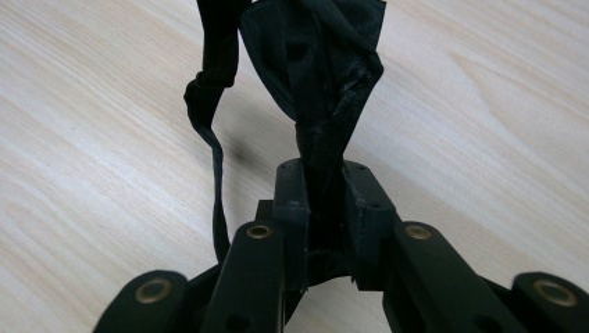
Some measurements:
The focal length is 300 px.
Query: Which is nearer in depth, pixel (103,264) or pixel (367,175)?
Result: pixel (367,175)
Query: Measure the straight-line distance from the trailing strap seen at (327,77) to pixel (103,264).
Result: 14.6 centimeters
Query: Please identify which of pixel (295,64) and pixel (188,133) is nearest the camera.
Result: pixel (295,64)
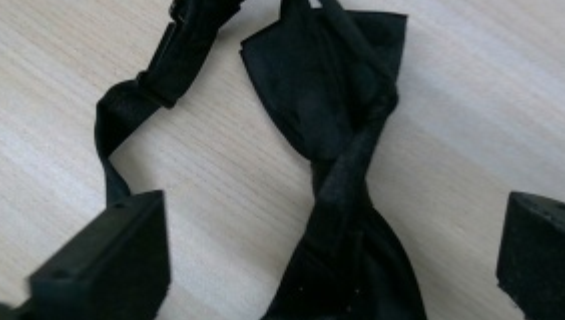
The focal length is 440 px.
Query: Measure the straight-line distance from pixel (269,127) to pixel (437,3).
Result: 6.4 centimeters
